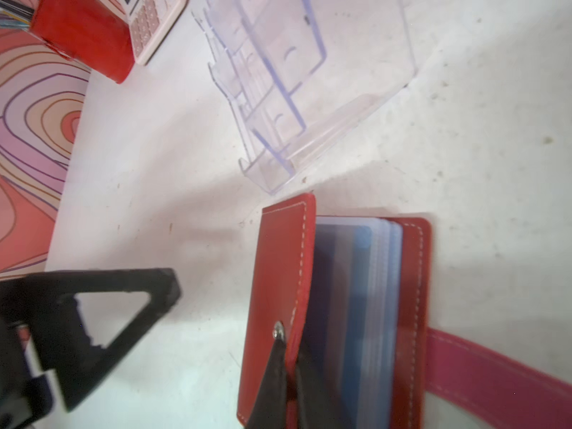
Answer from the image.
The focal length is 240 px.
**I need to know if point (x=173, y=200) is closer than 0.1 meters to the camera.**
No

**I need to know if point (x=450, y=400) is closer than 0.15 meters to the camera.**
Yes

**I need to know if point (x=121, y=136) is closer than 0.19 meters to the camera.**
No

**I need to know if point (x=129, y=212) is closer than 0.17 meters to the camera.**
No

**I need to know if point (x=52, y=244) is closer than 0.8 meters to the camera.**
Yes

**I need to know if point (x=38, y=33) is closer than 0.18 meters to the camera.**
No

